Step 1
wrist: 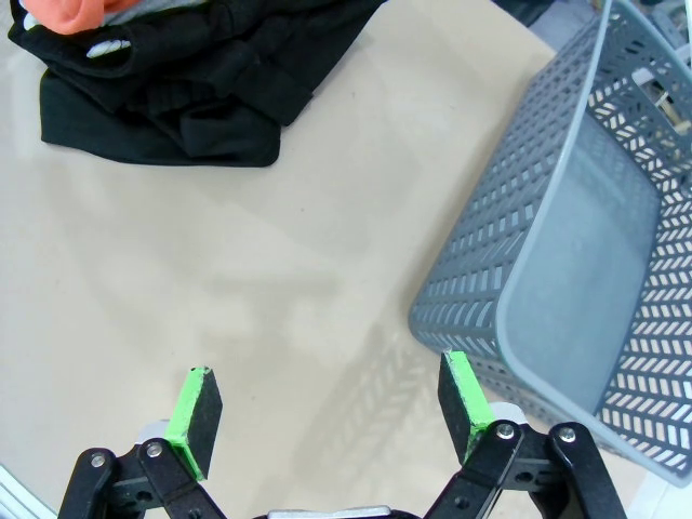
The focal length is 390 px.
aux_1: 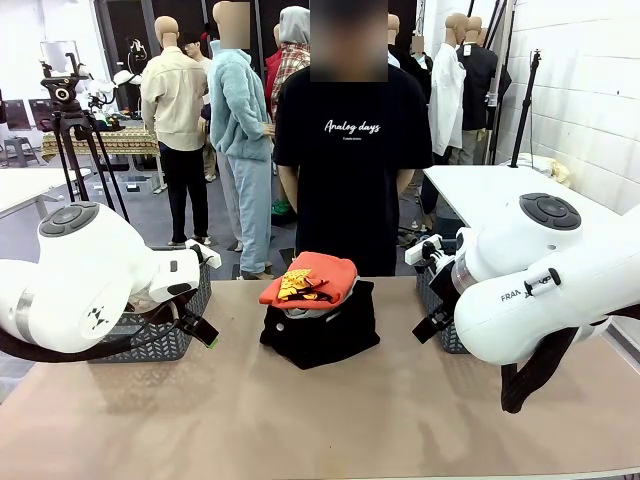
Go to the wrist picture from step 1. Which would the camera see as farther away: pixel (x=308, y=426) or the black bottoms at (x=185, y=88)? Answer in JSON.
{"value": "pixel (x=308, y=426)"}
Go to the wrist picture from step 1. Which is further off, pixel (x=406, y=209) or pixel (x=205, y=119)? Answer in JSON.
{"value": "pixel (x=406, y=209)"}
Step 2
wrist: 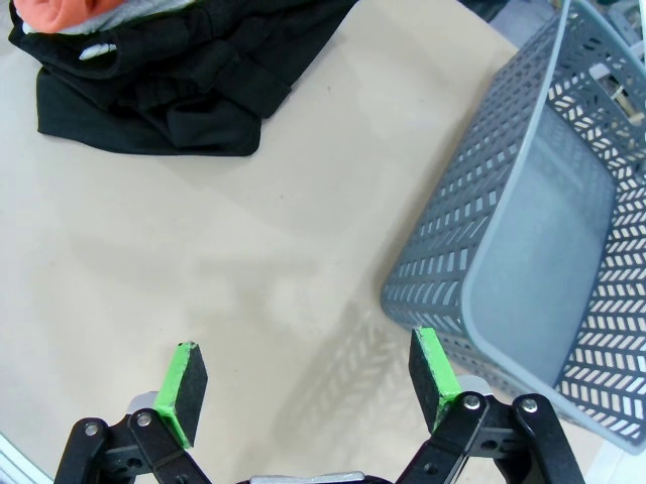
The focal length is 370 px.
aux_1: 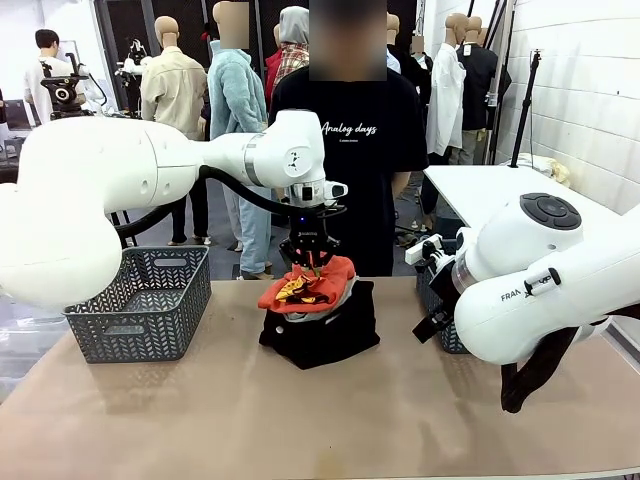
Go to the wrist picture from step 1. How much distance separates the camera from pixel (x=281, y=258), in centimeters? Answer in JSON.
{"value_cm": 24.9}
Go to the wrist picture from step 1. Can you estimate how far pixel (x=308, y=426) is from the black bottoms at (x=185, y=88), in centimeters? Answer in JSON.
{"value_cm": 22.1}
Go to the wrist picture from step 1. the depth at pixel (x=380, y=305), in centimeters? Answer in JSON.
{"value_cm": 25.9}
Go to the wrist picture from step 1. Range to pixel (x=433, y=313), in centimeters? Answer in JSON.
{"value_cm": 22.5}
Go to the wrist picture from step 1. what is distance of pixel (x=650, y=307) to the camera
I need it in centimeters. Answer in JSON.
{"value_cm": 28.6}
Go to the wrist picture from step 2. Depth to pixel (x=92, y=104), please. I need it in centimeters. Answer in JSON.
{"value_cm": 21.5}
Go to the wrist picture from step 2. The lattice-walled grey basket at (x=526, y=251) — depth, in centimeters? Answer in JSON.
{"value_cm": 28.8}
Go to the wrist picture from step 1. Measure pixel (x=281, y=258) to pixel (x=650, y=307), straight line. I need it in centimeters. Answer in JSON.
{"value_cm": 32.8}
